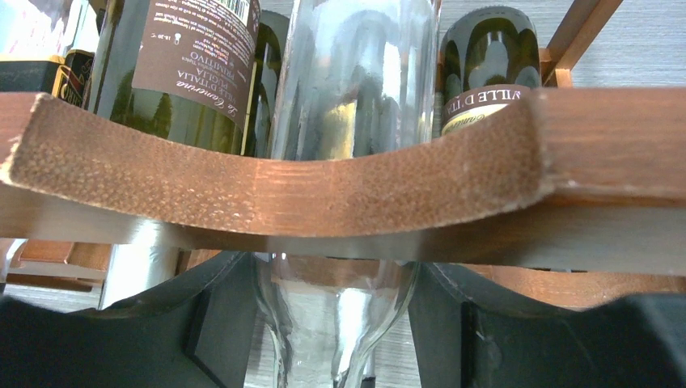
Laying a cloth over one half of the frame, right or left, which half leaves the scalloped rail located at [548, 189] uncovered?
left

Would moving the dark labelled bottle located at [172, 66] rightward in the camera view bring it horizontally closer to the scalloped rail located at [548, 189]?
yes

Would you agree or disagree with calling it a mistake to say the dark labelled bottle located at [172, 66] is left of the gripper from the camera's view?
disagree

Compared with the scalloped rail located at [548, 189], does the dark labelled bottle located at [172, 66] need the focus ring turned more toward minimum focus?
no

